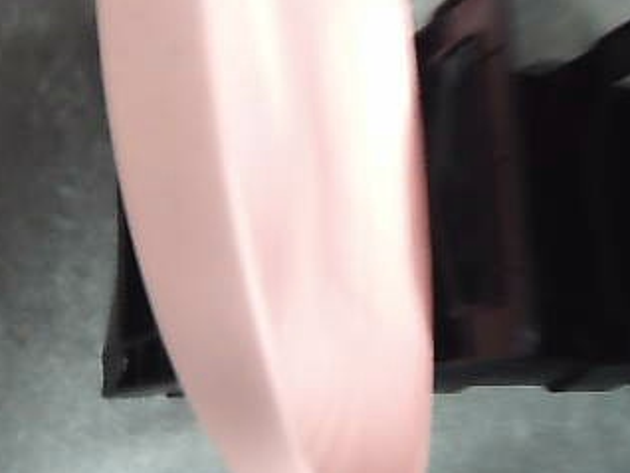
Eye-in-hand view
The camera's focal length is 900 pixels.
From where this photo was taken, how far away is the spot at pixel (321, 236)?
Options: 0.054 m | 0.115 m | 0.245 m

0.245 m

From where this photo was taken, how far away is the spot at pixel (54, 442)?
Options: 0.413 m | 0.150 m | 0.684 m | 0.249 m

0.249 m

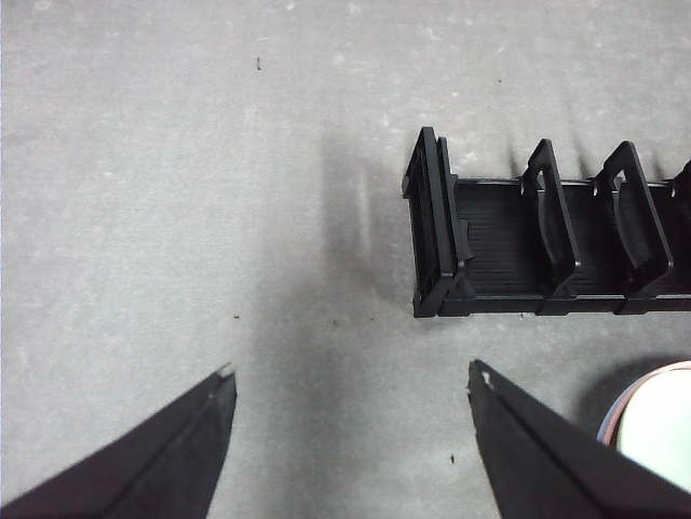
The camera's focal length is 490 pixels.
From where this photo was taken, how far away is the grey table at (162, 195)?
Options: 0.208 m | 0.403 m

0.403 m

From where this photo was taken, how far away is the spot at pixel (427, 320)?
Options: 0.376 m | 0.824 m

0.376 m

